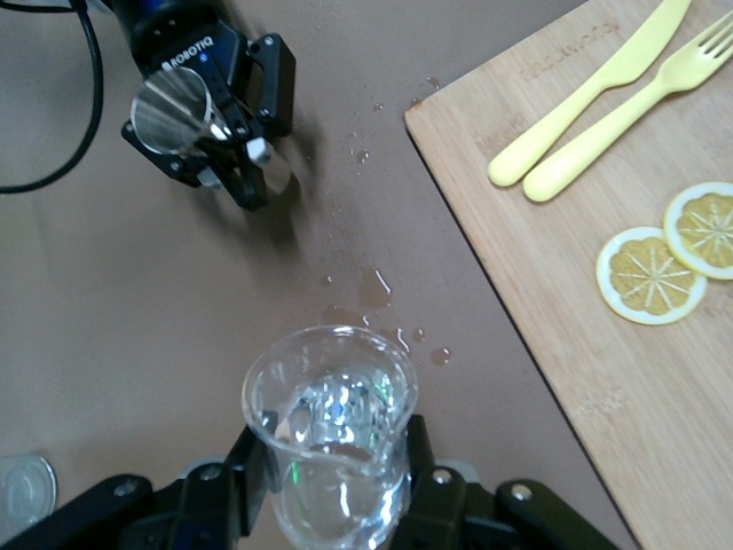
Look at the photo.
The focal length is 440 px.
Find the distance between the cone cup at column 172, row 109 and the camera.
23 centimeters.
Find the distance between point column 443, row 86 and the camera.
34 centimeters.
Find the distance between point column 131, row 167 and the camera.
42 centimeters.
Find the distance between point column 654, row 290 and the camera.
26 centimeters.
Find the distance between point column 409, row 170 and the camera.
34 centimeters.
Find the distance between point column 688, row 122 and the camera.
27 centimeters.
